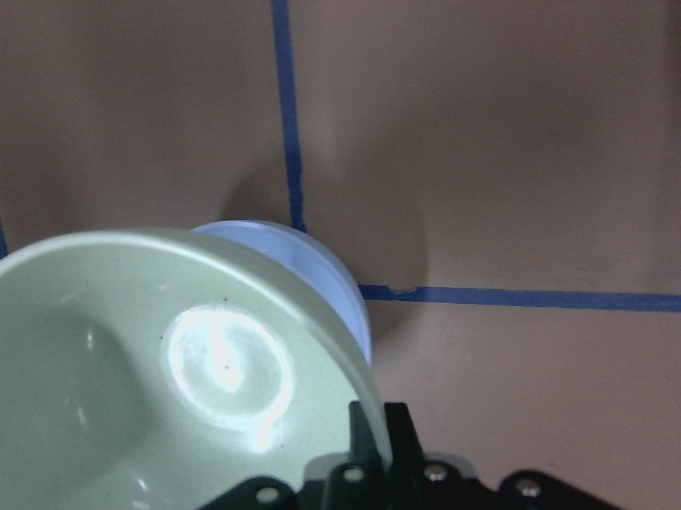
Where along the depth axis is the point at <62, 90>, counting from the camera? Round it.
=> Around 31 centimeters.
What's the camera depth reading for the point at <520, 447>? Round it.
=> It's about 31 centimeters away.
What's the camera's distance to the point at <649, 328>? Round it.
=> Maybe 27 centimeters.
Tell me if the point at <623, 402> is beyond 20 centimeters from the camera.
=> Yep
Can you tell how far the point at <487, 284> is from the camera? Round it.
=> 28 centimeters, roughly.
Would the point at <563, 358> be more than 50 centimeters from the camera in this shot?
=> Nope
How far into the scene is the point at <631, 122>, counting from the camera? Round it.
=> It's 24 centimeters away.
